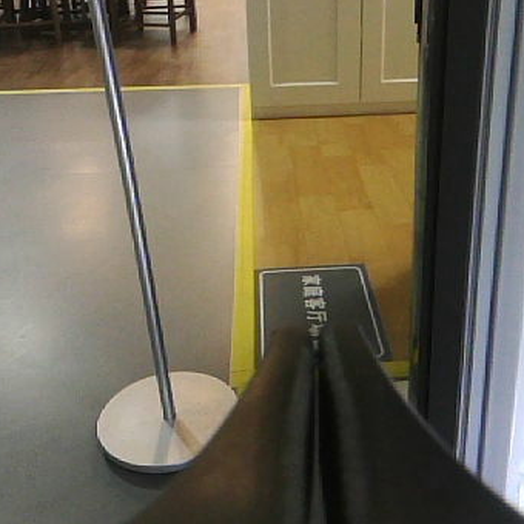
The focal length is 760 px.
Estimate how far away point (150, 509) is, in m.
0.07
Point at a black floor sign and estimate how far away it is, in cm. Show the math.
Position in the image: (309, 298)
Edges: (260, 315), (378, 311)
Apparent span = √((378 - 260)² + (315 - 311)²) = 118 px
True span ≈ 29.6 cm
Depth = focal length × true span / apparent span = 760 × 29.6 / 118 = 190.6 cm
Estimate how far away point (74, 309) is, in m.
1.96
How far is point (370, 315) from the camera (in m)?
1.88
